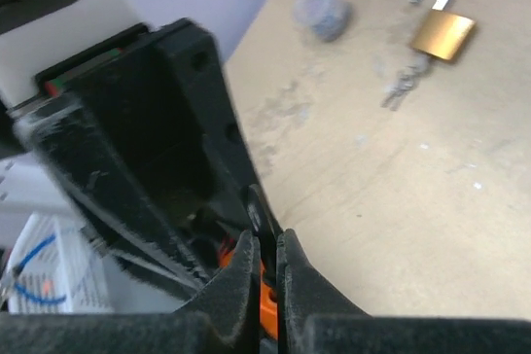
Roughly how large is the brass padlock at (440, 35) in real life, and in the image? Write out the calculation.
Real size ≈ 4.6 cm
Edges: (430, 54), (453, 13)
Size in the image = √((453 − 430)² + (54 − 13)²) = 47 px
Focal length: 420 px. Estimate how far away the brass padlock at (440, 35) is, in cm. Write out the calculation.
Depth = focal length × real size ÷ size in the image = 420 × 4.6 ÷ 47 = 41.1 cm
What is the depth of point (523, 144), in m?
0.373
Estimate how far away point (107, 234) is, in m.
0.184
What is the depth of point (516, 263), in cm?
35.8
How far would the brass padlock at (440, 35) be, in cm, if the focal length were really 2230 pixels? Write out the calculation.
Depth = focal length × real size ÷ size in the image = 2230 × 4.6 ÷ 47 = 218.3 cm
